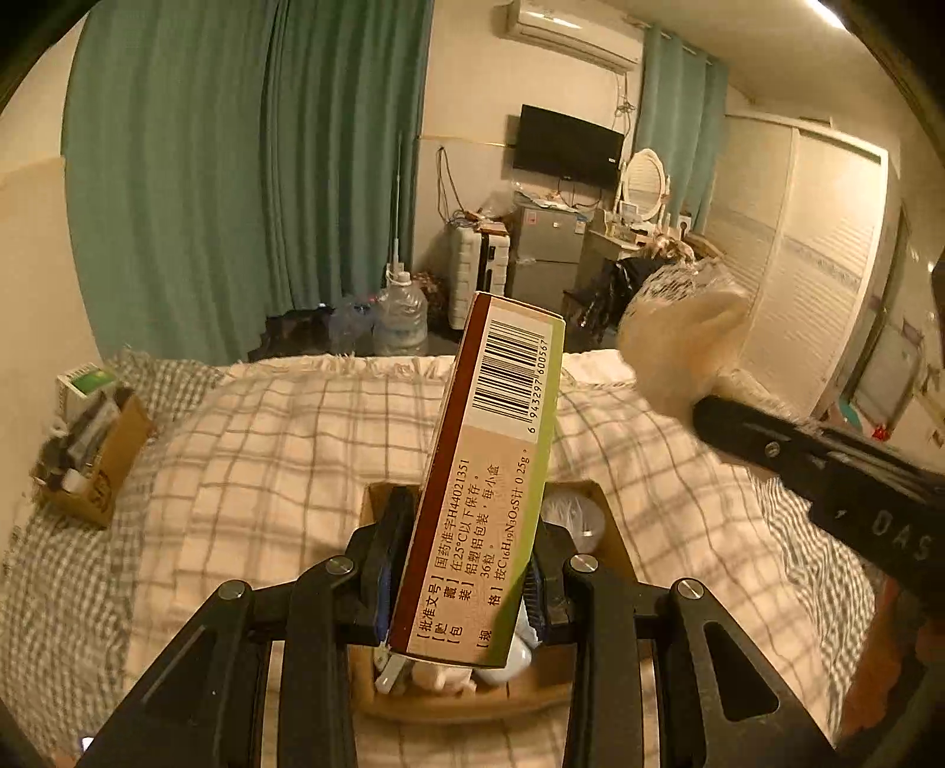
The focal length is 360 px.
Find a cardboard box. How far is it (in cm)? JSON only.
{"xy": [477, 518], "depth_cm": 8.1}
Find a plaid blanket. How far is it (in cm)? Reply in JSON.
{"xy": [251, 489], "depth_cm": 32.6}
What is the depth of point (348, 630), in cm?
6.1
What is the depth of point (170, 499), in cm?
28.6
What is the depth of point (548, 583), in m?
0.071
